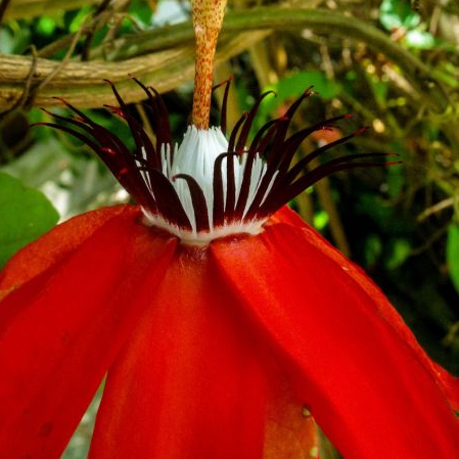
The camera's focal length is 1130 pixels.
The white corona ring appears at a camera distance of 13.2cm.
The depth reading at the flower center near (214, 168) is 12.8cm.
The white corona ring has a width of 1.4cm.
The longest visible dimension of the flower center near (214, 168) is 4.1cm.
